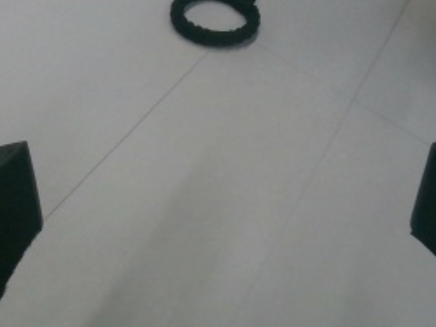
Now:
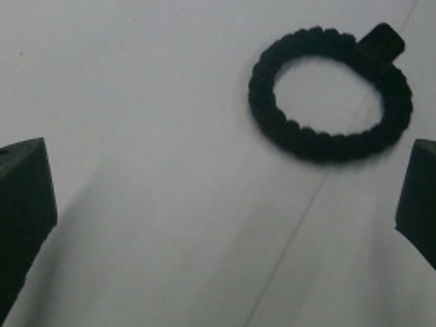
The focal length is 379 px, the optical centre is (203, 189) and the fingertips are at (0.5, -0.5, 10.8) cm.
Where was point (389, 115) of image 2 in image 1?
[247, 26]
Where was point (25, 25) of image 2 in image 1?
out of view
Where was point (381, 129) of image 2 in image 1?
[240, 31]
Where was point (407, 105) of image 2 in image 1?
[257, 22]
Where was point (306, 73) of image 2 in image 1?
[206, 7]
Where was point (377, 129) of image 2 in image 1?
[238, 31]
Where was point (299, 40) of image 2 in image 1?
out of view
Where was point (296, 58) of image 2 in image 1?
[200, 0]
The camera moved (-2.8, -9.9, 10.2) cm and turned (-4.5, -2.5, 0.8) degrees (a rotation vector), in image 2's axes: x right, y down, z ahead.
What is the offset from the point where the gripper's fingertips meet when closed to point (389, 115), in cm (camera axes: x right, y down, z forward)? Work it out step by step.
Match in image 1: (247, 26)
Lens distortion: small
With the camera's turn undone = (247, 26) rotated by (4.5, 2.5, -0.8) degrees = (263, -12)
Disparity in y = -12 - 115 = -127 px
Pixels from centre = -12 - 189 = -201 px
Depth = (focal length × move down - pixels from centre × move ahead) / disparity = (379 × (-9.9) - (-201) × 10.2) / (-127) = (-3752.1 - (-2050.2)) / (-127) = -1701.9 / (-127) = 13.4 cm
Right of the camera = (x - centre x) × depth / focal length = (389 - 203) × 13.4 / 379 = 6.6 cm
Down from the camera = (y - centre y) × depth / focal length = (115 - 189) × 13.4 / 379 = -2.6 cm
From the fingertips = (right, down, depth) - fingertips = (6.6, -2.6, 13.4) - (0.5, -0.5, 10.8) = (6.1, -2.1, 2.6) cm
Between the fingers? no
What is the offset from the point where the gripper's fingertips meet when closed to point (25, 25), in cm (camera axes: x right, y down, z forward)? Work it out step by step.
Match in image 1: out of view, so can't triangulate
Depth by eye ≈ 13.1 cm
Right of the camera = (x - centre x) × depth / focal length = (25 - 203) × 13.1 / 379 = -6.2 cm
Down from the camera = (y - centre y) × depth / focal length = (25 - 189) × 13.1 / 379 = -5.7 cm
From the fingertips = (right, down, depth) - fingertips = (-6.2, -5.7, 13.1) - (0.5, -0.5, 10.8) = (-6.7, -5.2, 2.3) cm
Between the fingers? no
